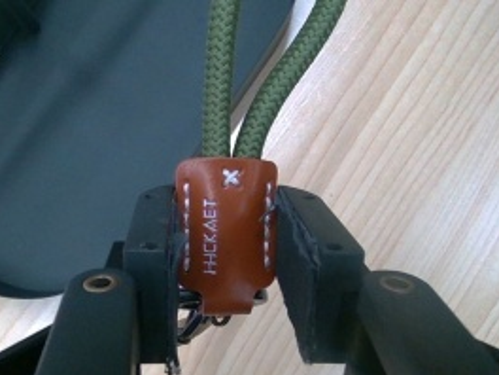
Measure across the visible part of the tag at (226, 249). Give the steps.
True span ≈ 3.5 cm
Edge pixels: (226, 158), (226, 313)
Span in pixels = 313 - 158 = 155 px
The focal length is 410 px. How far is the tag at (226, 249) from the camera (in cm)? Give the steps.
Distance from the camera = focal length · true span / span in pixels = 410 · 3.5 / 155 = 9.3 cm
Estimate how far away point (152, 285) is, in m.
0.078
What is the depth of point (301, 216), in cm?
8.8
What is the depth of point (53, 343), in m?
0.060
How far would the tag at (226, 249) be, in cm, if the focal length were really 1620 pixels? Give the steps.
Distance from the camera = focal length · true span / span in pixels = 1620 · 3.5 / 155 = 36.6 cm
